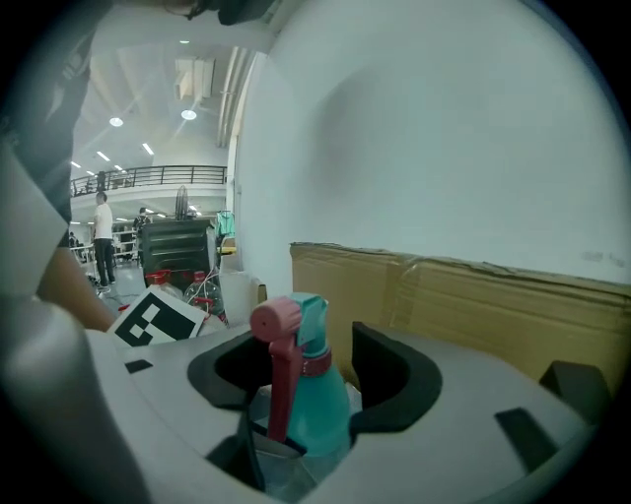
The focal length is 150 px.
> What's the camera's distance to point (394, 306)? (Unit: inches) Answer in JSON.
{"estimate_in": 6.4}
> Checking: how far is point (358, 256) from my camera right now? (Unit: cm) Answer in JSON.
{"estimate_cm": 21.4}
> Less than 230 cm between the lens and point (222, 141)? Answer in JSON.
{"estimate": false}
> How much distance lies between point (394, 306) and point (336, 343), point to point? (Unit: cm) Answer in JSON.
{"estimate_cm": 15.8}
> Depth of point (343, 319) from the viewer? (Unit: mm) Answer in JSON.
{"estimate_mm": 242}
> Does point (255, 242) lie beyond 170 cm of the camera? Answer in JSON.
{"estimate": false}
